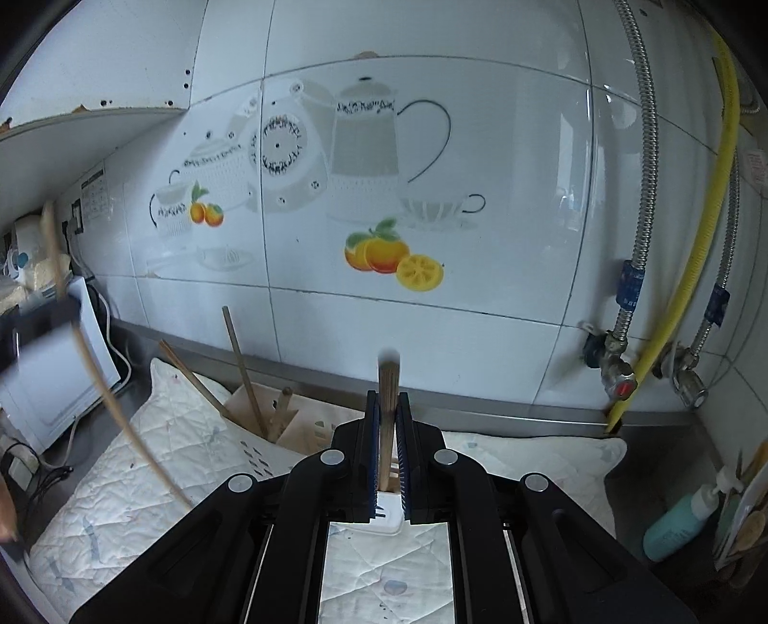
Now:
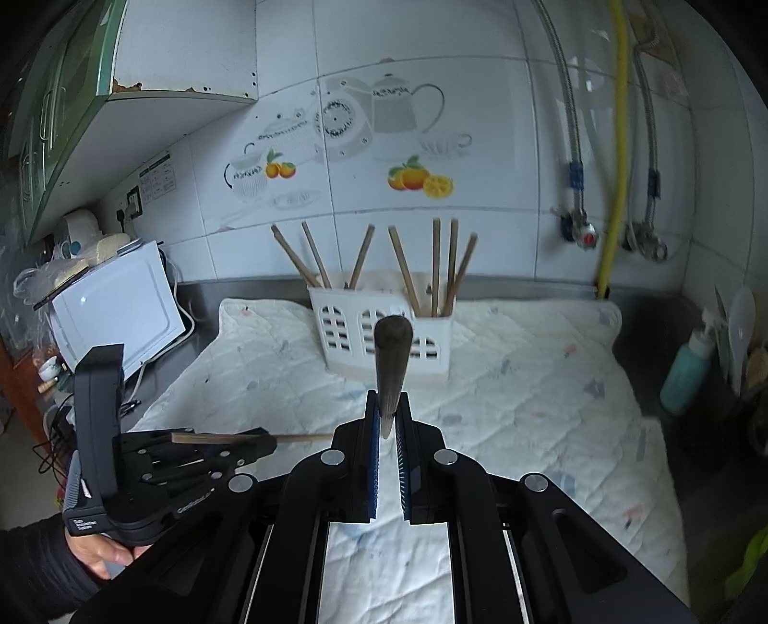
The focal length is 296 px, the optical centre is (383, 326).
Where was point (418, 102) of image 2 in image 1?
[406, 129]
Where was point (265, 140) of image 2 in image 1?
[191, 169]
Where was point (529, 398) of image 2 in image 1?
hidden
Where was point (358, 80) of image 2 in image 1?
[319, 85]
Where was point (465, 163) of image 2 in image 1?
[468, 242]
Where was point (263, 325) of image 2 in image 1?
[194, 400]
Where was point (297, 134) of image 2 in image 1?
[227, 164]
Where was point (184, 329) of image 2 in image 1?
[119, 377]
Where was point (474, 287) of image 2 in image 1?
[451, 418]
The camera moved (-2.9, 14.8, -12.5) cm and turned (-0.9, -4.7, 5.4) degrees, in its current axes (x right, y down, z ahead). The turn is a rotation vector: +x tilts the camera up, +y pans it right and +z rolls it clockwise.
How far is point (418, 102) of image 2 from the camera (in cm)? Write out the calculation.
In image 1: (406, 129)
Lens distortion: too large to triangulate
Depth by eye ≈ 34.0 cm
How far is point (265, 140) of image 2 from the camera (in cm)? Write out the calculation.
In image 1: (191, 169)
Lens distortion: too large to triangulate
Depth by eye ≈ 41.9 cm
